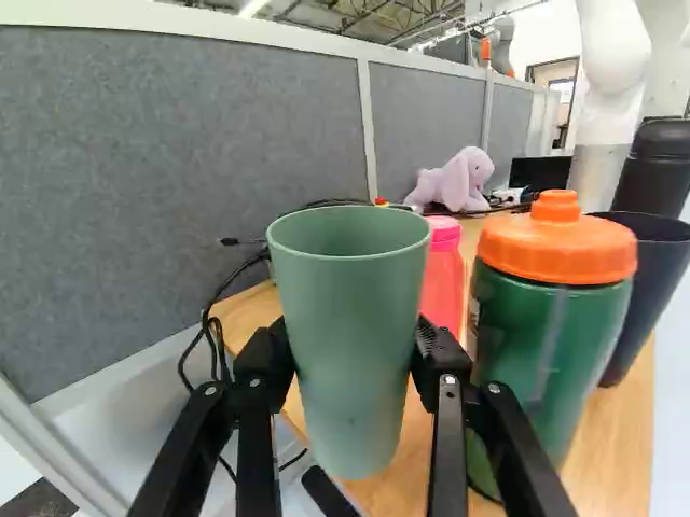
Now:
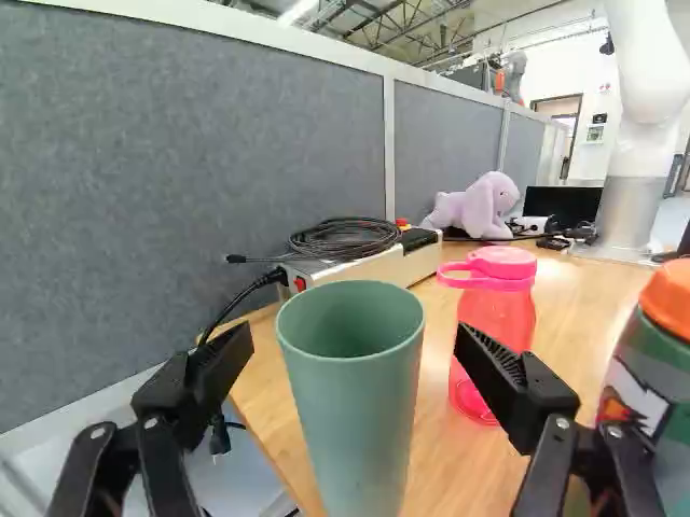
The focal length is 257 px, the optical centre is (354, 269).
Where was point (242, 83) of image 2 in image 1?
[220, 79]
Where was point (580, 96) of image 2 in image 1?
[576, 59]
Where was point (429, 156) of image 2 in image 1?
[410, 134]
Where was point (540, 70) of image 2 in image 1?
[531, 35]
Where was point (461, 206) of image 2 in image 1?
[440, 182]
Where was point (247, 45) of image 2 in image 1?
[222, 43]
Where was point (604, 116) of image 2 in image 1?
hidden
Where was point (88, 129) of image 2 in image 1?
[89, 133]
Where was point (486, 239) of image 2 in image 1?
[466, 212]
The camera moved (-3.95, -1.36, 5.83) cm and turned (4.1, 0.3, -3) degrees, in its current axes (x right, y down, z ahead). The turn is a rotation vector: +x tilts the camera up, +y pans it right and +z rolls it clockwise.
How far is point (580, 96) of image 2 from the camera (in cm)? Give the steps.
Same point in image 1: (576, 59)
Lens distortion: too large to triangulate
Estimated depth ≈ 444.8 cm
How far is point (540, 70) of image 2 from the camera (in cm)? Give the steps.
Same point in image 1: (531, 35)
Lens distortion: too large to triangulate
Estimated depth ≈ 465.5 cm
